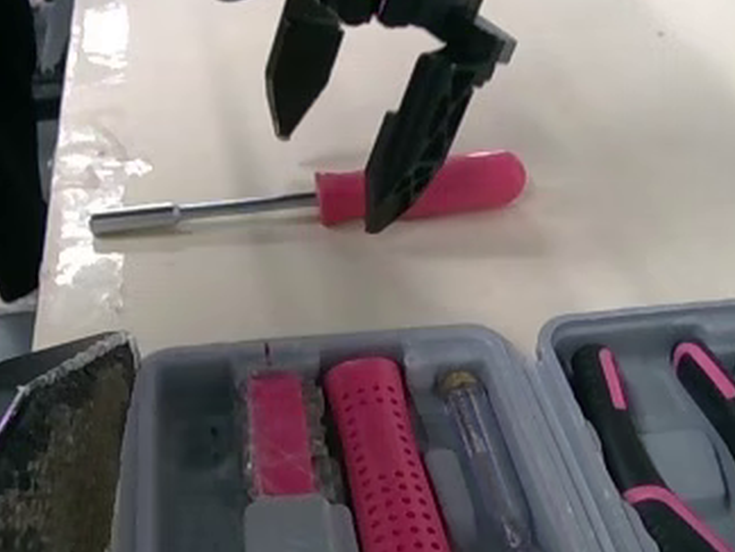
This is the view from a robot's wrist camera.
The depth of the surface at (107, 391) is 9.1 centimetres.
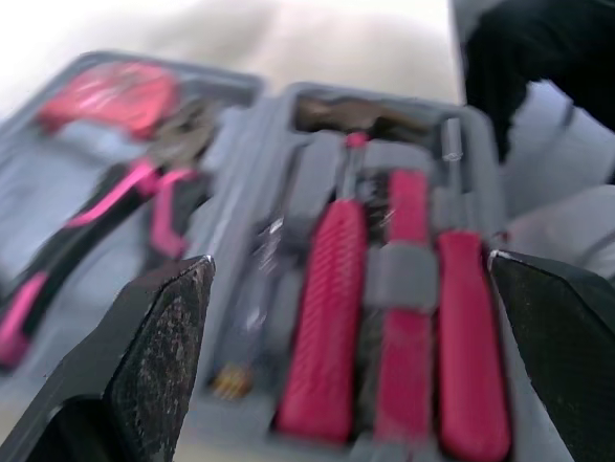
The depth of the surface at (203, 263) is 9.6 centimetres.
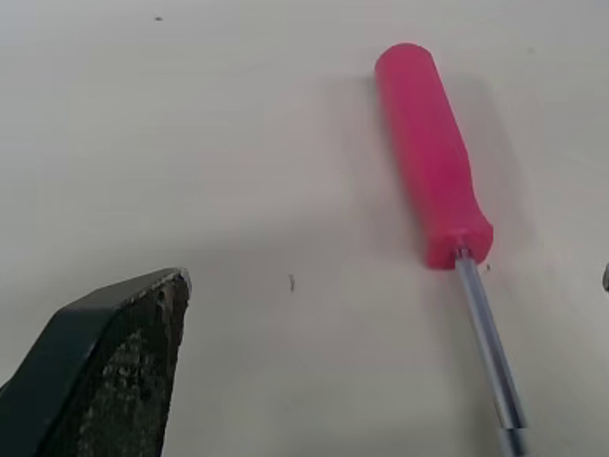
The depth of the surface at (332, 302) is 15.8 centimetres.
